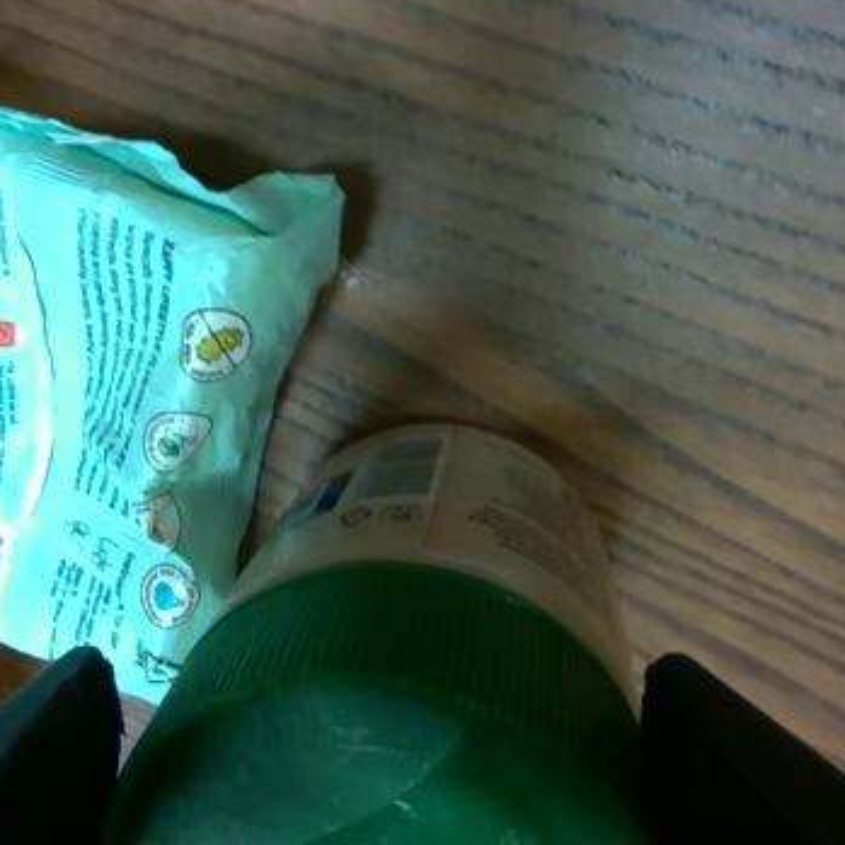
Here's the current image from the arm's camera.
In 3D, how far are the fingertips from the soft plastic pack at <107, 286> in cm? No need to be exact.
8cm

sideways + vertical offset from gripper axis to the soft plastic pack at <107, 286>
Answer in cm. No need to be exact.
left by 5cm, then up by 4cm

